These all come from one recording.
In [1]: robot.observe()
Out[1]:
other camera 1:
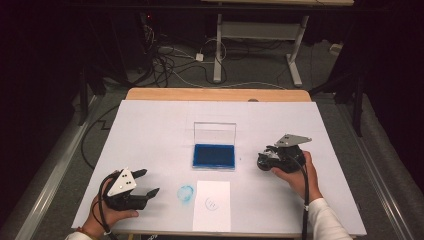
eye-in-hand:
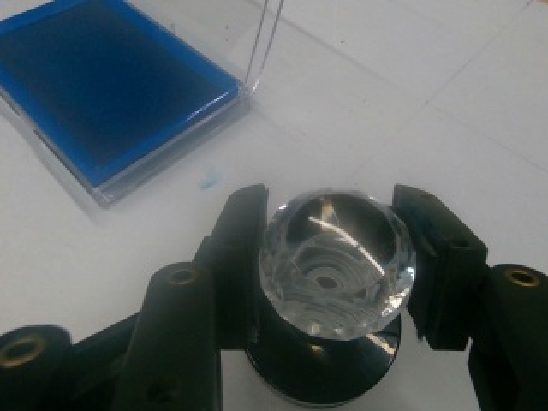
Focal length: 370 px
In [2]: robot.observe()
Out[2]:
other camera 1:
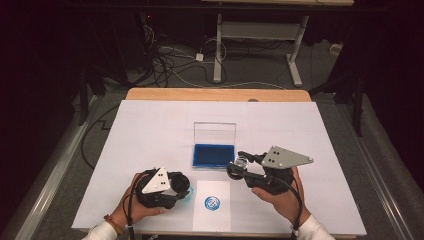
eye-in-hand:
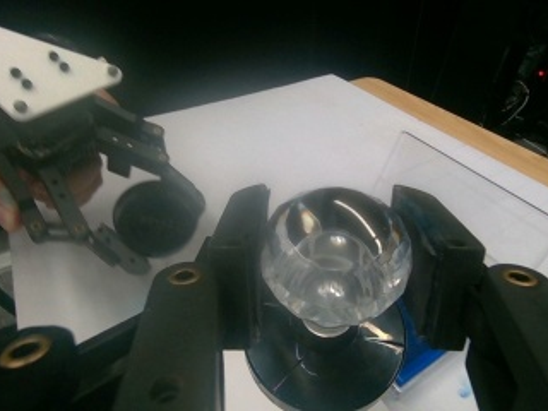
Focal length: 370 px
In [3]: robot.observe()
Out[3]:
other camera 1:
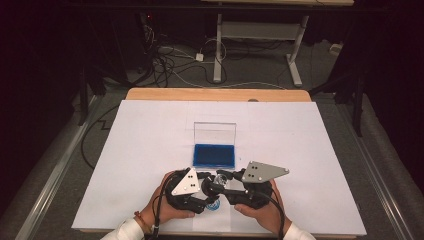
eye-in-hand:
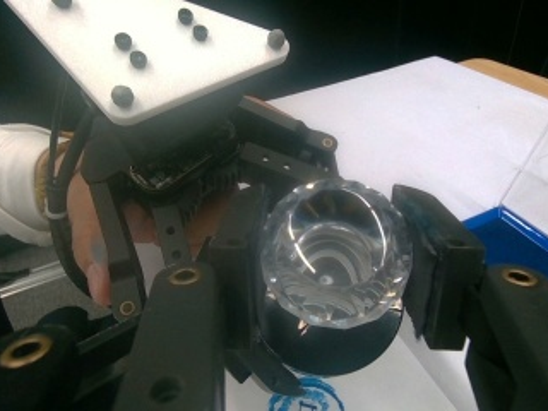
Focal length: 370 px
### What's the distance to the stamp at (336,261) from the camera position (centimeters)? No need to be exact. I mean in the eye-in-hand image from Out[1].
Depth: 8 cm.

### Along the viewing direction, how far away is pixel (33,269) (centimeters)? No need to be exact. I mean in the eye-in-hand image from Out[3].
Somewhere near 120 cm.

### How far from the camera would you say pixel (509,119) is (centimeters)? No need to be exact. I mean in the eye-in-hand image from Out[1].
Roughly 20 cm.

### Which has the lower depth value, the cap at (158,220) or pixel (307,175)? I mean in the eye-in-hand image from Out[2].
The cap at (158,220) is closest.

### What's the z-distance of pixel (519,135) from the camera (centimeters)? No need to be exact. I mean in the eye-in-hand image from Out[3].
It's roughly 37 cm from the lens.

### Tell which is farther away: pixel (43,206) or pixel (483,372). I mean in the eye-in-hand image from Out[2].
That's pixel (43,206).

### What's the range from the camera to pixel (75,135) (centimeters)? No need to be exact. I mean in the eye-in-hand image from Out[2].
25 cm, roughly.

